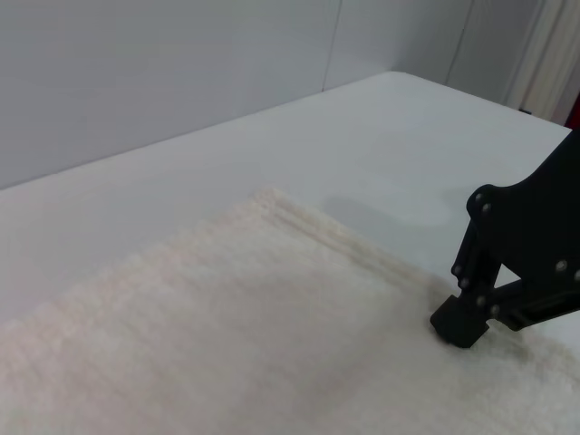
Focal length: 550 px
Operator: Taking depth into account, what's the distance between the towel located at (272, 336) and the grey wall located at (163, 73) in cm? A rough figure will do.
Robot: 23 cm
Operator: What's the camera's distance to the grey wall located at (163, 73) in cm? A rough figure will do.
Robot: 41 cm
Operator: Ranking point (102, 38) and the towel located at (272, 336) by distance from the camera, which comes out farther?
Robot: point (102, 38)
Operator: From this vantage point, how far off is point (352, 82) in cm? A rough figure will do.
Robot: 66 cm
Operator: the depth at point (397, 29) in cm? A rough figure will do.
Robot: 68 cm
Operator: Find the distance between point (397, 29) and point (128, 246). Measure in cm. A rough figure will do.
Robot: 49 cm
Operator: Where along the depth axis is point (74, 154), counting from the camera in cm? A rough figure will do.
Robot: 38 cm
